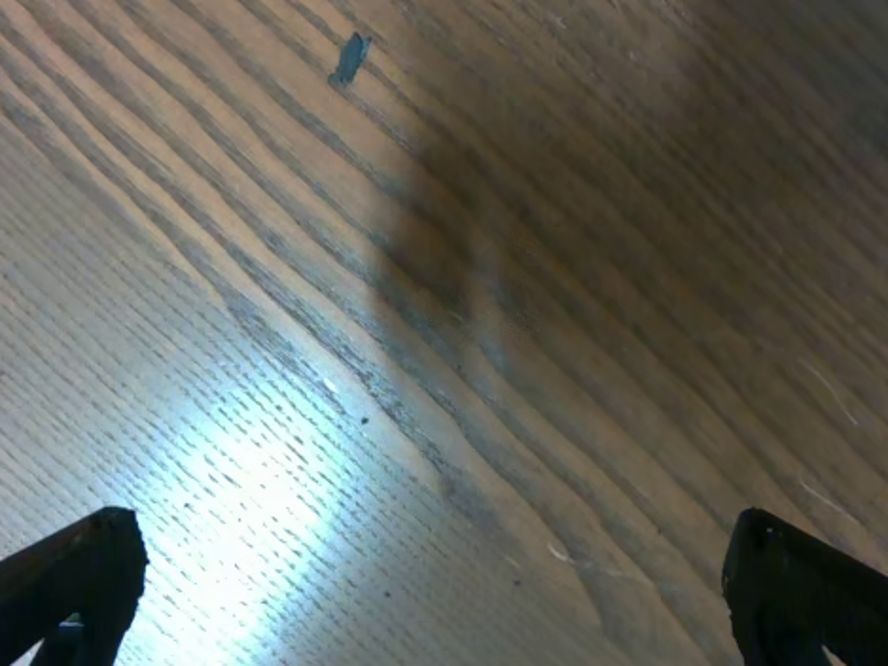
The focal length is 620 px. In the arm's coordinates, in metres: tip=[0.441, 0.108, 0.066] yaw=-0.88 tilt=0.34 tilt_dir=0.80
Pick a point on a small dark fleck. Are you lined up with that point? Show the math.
Small dark fleck: at (356, 44)
Where the gripper would land: (429, 411)
Gap right in the picture ~ -0.021 m
Gap up in the picture ~ 0.100 m
Picture right, in the arm's axes = (cos(yaw), sin(yaw)) = (cos(-0.88), sin(-0.88)) = (0.637, -0.771)
Picture up, in the arm's axes = (-sin(yaw), cos(yaw)) = (0.771, 0.637)
Move = gap right * picture right + gap up * picture up = -0.021 * (0.637, -0.771) + 0.100 * (0.771, 0.637) = (0.064, 0.080) m
New position = tip + move = (0.441, 0.108) + (0.064, 0.080) = (0.505, 0.188) m
Length of the move = sqrt(0.064**2 + 0.080**2) = 0.102 m
Lined up (within 0.02 m)? 0.102 >= 0.02, so no
